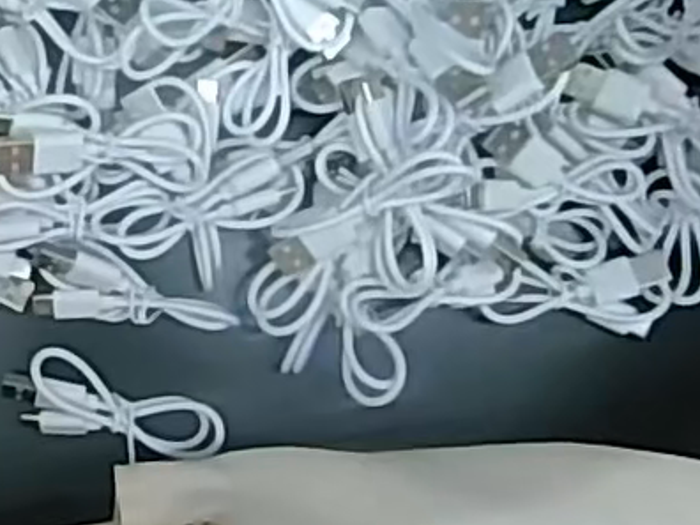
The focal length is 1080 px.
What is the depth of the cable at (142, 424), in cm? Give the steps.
Edge pixels: (13, 374), (215, 453)
Actual span ≈ 7.5 cm
Span in pixels = √((215 − 13)² + (453 − 374)²) = 217 px
Depth = focal length × actual span ÷ span in pixels = 1080 × 7.5 ÷ 217 = 37.3 cm
